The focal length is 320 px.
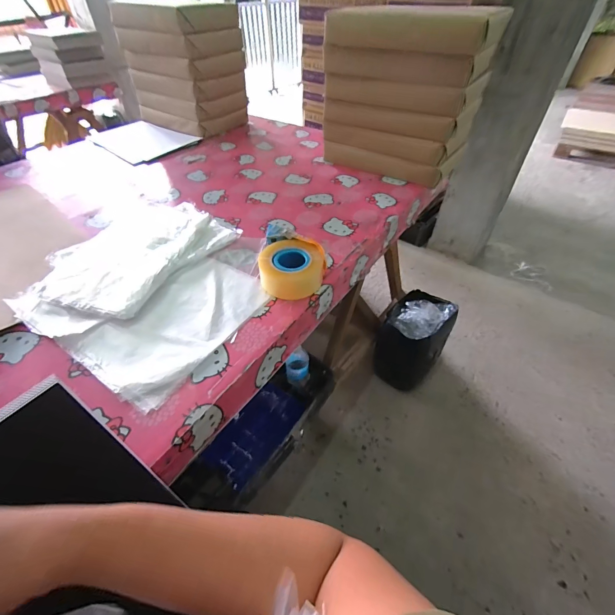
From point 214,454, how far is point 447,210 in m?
1.705

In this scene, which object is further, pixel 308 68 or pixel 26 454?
pixel 308 68

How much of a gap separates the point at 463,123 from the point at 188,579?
116.2cm

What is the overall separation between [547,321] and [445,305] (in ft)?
2.465

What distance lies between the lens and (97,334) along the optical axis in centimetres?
55.7

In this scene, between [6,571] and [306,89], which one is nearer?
[6,571]

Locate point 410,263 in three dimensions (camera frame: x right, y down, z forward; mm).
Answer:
(647, -279, 2020)

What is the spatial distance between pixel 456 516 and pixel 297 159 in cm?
131.1

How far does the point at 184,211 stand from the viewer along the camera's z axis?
32.29 inches

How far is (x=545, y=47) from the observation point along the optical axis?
1.234m

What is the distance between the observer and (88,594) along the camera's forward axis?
27.1cm

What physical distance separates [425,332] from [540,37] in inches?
46.94

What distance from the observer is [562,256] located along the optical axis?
210.1cm

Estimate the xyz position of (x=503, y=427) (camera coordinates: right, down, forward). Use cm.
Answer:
(79.3, 48.6, 130.2)

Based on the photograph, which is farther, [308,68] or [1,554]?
[308,68]

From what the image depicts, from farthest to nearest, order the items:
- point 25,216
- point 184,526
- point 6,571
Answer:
point 25,216 → point 184,526 → point 6,571

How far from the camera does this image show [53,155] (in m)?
1.082

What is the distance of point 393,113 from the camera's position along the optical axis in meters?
0.891

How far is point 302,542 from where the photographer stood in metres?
0.269

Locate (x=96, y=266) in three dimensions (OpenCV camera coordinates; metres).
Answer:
(-0.423, -0.082, 0.647)

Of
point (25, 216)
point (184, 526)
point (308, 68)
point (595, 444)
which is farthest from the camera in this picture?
point (308, 68)

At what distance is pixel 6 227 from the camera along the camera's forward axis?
31.40 inches

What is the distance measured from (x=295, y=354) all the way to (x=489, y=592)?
902 mm
